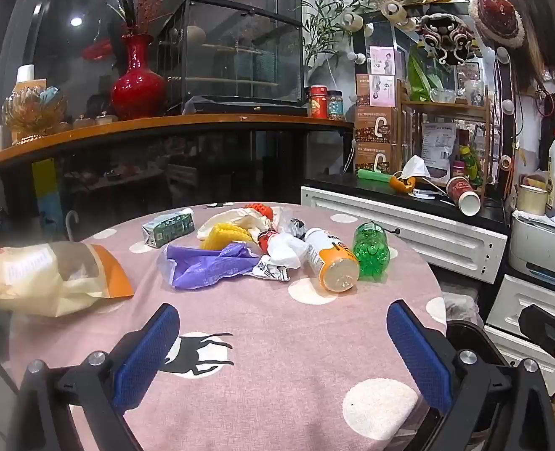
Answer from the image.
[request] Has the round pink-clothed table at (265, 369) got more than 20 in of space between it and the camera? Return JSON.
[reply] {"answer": false}
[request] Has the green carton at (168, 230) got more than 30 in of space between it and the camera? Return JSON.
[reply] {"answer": false}
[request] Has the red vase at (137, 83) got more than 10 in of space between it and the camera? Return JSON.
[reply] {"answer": true}
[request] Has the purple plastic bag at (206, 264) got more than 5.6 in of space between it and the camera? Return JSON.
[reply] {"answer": true}
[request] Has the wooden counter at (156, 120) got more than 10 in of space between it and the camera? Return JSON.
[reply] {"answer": true}
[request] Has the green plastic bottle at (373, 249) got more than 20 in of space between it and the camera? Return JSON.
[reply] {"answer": false}
